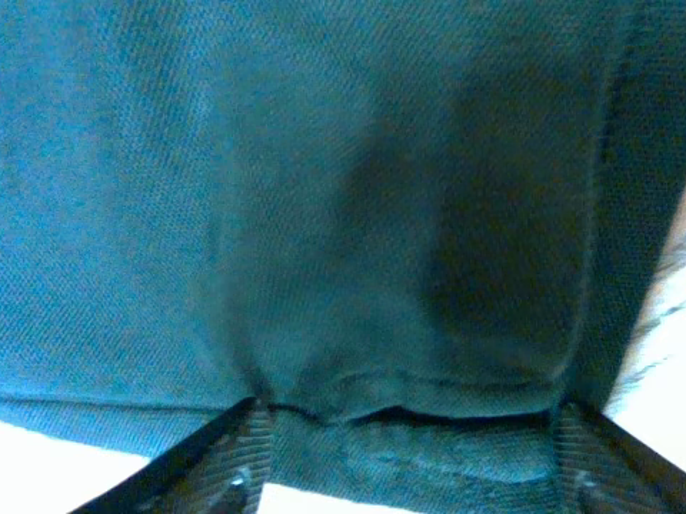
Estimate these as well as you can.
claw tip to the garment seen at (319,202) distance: 5 cm
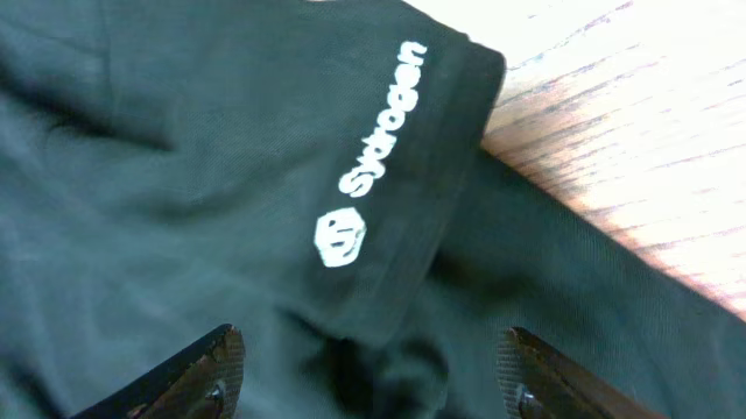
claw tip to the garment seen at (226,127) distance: 10 cm
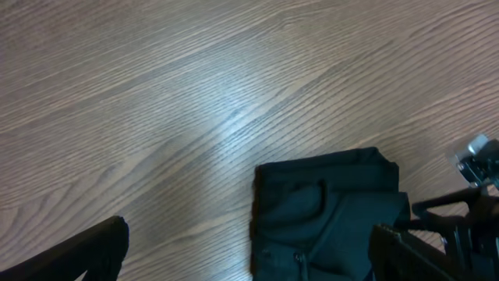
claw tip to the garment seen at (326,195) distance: 27 cm
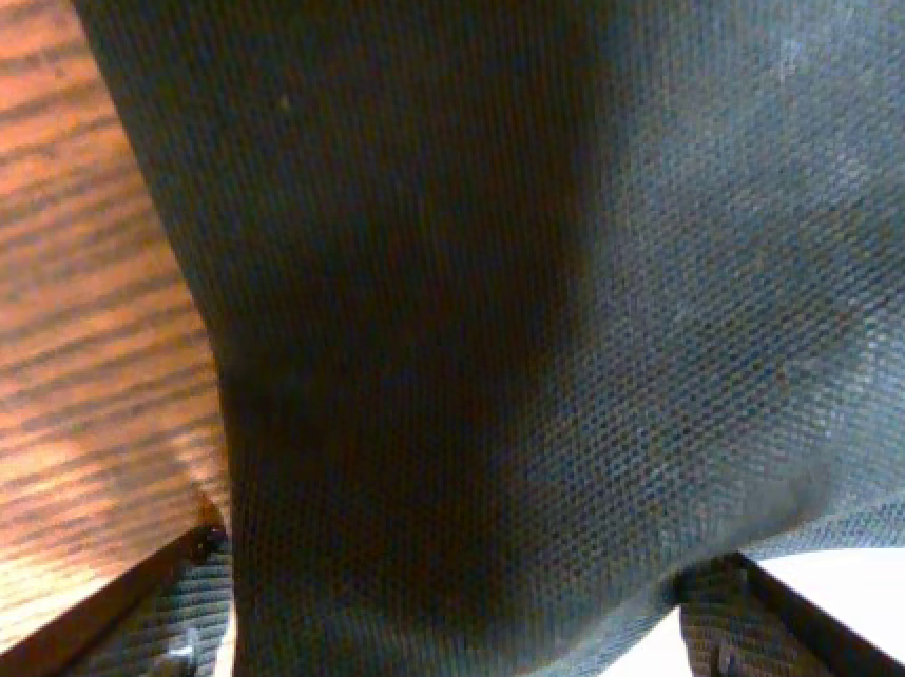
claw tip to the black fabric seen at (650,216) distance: 6 cm
